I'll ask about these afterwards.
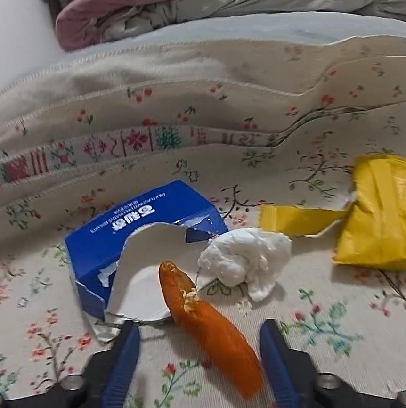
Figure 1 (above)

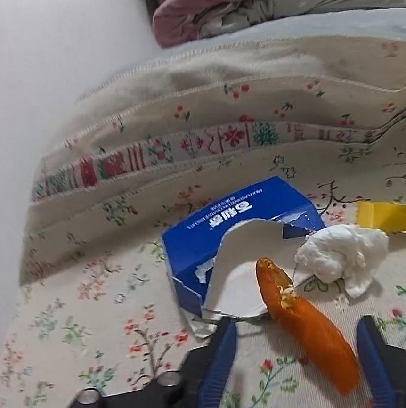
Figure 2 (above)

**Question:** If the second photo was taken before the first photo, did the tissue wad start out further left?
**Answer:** No

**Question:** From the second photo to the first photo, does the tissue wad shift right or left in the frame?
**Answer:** Left

